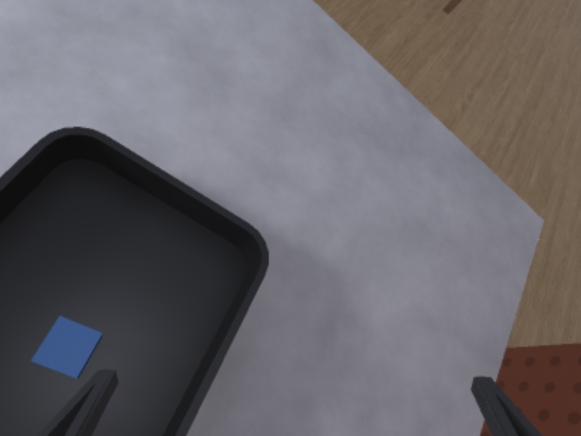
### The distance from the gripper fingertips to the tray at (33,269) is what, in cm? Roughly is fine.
Around 21cm.

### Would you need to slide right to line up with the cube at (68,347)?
No.

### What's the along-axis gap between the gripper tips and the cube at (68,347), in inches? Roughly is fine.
Around 3in.

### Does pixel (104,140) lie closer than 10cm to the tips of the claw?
No.

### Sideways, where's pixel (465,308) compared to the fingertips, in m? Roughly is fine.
0.16m to the right.

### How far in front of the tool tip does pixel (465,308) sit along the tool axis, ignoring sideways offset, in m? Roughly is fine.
Around 0.22m.

